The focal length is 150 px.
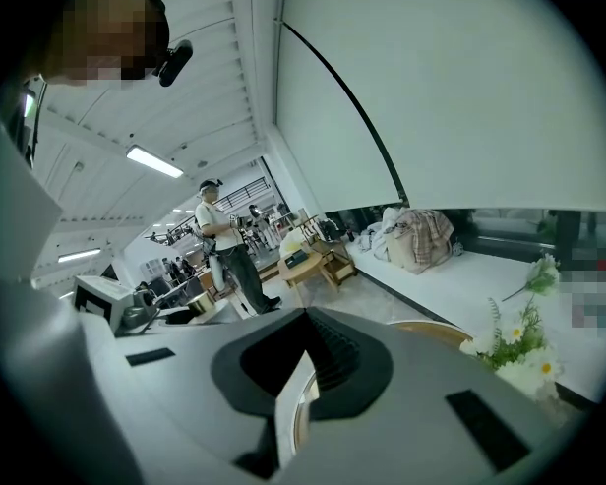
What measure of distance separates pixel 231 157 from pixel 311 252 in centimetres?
301.4

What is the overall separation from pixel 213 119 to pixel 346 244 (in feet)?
9.08

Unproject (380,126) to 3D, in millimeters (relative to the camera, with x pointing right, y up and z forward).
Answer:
(443, 663, 649)

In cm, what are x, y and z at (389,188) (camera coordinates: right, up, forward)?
(57.5, 35.8, 86.5)

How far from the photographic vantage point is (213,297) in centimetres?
325.6

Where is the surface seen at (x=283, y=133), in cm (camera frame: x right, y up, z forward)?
(-33.1, 183.6, 212.5)

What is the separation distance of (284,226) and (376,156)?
10.790ft

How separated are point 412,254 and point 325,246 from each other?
104.6cm

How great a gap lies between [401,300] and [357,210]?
105.9 cm

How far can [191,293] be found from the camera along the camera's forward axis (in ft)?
8.53

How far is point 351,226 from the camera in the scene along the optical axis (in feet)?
6.02

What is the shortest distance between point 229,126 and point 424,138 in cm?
293.7

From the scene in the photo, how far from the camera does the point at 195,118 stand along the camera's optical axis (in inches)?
57.70

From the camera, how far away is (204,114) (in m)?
1.50

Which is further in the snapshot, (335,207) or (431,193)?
(335,207)

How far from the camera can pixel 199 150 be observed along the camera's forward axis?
7.204 feet

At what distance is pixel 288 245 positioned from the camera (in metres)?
3.26

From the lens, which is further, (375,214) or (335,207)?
(335,207)

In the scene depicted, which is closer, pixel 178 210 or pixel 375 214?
pixel 375 214

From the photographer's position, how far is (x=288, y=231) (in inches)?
152.98

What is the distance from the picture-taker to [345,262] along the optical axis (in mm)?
1933

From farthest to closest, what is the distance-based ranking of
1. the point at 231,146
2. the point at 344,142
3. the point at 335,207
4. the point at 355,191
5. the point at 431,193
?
the point at 231,146, the point at 335,207, the point at 355,191, the point at 344,142, the point at 431,193

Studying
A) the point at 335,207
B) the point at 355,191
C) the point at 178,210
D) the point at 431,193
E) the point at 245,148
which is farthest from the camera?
the point at 178,210
